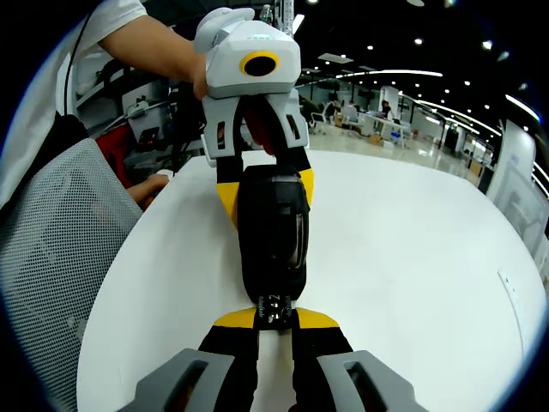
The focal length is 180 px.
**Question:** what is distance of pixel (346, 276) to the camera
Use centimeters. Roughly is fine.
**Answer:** 16 centimeters

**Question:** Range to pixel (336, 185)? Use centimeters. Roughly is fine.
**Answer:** 31 centimeters

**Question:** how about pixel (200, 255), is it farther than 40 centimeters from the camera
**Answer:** No

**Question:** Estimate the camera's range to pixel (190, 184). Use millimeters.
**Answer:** 312 millimeters

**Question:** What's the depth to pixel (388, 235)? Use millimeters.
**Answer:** 203 millimeters

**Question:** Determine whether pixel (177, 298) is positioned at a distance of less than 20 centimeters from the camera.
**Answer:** Yes

